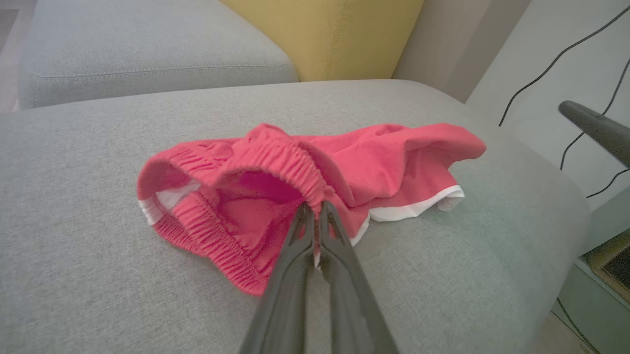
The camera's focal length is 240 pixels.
Prompt: Distance of pixel column 174, row 296 from the lens?
Response: ~15.4 centimeters.

Prompt: What is the Euclidean distance between pixel column 174, row 296 and pixel column 116, row 80?
Response: ~45.6 centimeters.

Prompt: Pixel column 128, row 29 — depth?
Response: ~47.6 centimeters.

Prompt: From where this photo was taken, how far away is pixel column 116, row 80?
Response: ~41.6 centimeters.

